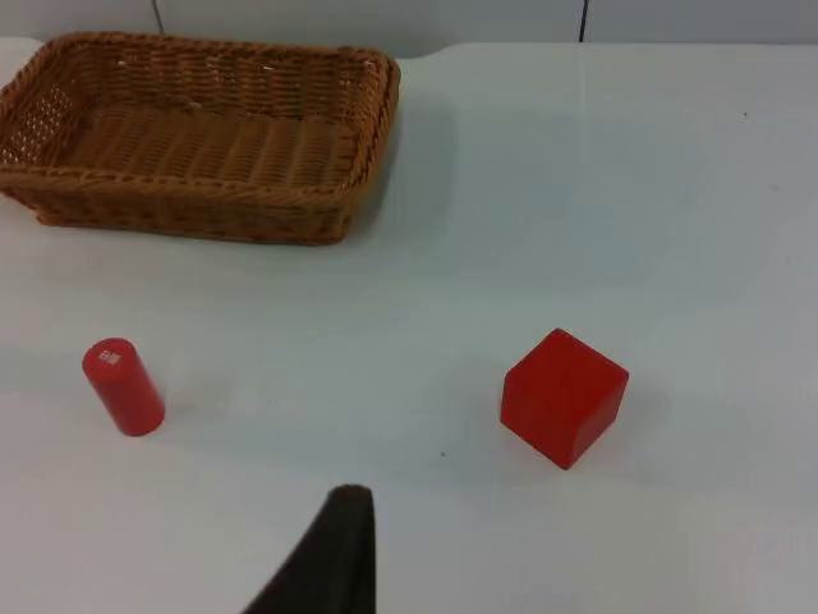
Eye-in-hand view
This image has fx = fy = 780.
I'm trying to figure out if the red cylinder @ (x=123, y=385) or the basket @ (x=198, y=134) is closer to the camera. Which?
the red cylinder

